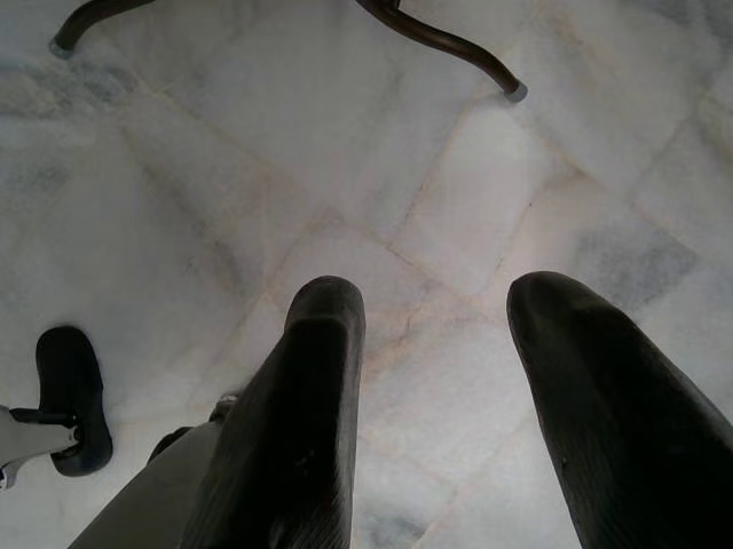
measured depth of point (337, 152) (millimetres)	640
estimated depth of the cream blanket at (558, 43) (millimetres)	Not visible
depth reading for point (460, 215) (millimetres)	651
